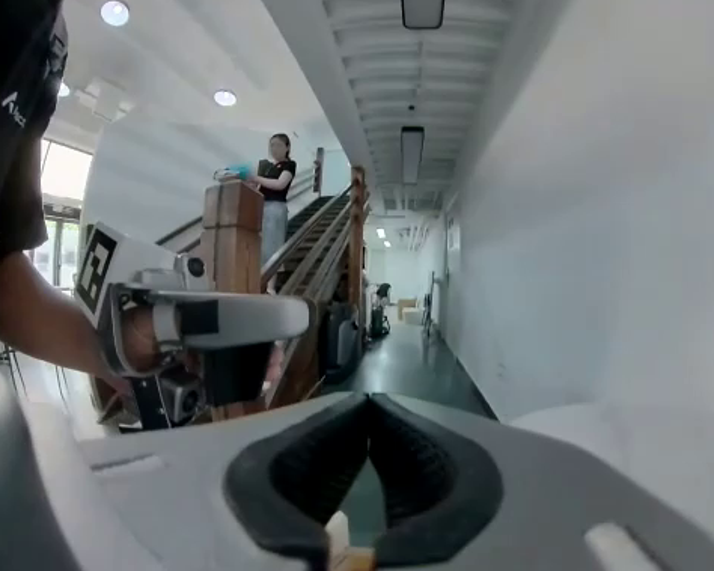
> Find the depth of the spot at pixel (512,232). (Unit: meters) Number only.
1.357
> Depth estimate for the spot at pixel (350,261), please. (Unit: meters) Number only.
3.087
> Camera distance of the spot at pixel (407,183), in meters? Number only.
3.306
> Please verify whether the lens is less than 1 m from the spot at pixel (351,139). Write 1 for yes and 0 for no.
0
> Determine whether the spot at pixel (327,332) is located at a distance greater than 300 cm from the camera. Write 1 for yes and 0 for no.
0
